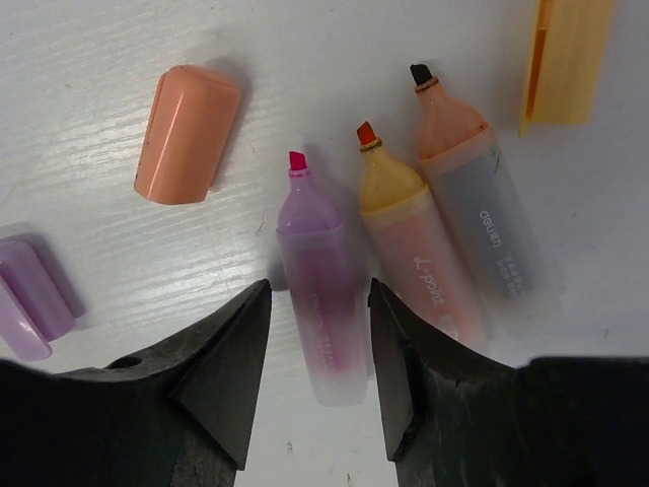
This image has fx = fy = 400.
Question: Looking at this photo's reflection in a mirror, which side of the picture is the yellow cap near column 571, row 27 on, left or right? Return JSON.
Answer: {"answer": "left"}

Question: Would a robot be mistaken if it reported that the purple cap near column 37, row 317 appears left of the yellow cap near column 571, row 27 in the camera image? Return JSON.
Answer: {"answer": "no"}

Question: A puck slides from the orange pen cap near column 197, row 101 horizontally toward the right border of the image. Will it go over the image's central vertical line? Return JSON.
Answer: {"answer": "yes"}

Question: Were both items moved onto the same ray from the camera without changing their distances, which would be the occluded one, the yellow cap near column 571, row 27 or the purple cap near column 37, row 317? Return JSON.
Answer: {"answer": "the purple cap"}

